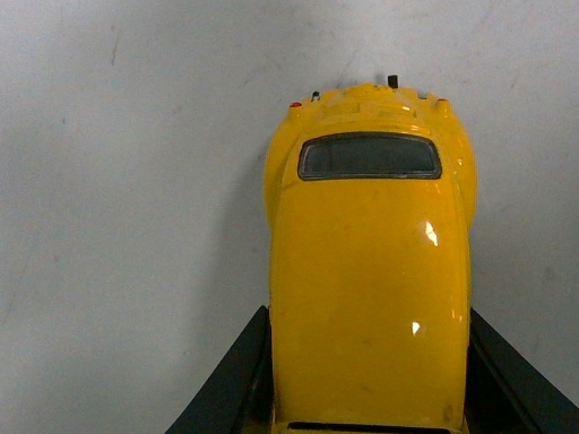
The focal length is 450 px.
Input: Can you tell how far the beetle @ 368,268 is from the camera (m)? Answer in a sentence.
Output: The beetle @ 368,268 is at a depth of 0.075 m.
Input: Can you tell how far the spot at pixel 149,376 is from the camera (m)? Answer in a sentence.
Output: The spot at pixel 149,376 is at a depth of 0.141 m.
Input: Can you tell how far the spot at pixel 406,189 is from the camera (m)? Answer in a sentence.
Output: The spot at pixel 406,189 is at a depth of 0.077 m.
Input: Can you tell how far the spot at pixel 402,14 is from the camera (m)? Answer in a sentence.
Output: The spot at pixel 402,14 is at a depth of 0.116 m.
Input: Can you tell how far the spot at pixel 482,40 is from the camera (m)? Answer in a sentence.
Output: The spot at pixel 482,40 is at a depth of 0.111 m.
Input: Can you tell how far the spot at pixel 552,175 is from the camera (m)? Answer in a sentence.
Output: The spot at pixel 552,175 is at a depth of 0.107 m.
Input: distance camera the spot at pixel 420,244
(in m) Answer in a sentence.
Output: In this image, the depth of the spot at pixel 420,244 is roughly 0.075 m.
